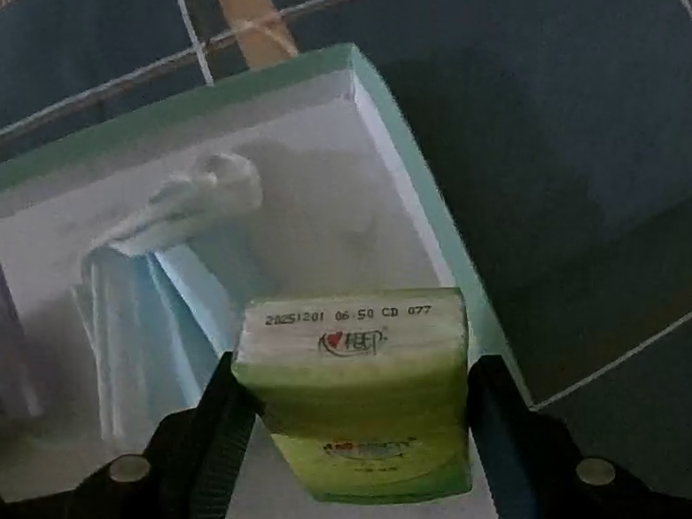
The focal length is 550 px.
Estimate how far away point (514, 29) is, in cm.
24.1
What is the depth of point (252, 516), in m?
0.161
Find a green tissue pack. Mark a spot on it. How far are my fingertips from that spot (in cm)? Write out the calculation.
Where the fingertips would meet: at (359, 373), depth ≈ 12.9 cm
Green tissue pack: at (357, 380), depth ≈ 9.8 cm
Forward = object depth - fingertip depth = 9.8 - 12.9 = -3.1 cm
Right of the fingertips ≈ -0.1 cm
Down from the fingertips ≈ -0.7 cm
Distance = √(forward² + right² + down²) = √((-3.1)² + (-0.1)² + (-0.7)²) = 3.2 cm
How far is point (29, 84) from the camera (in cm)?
26.6
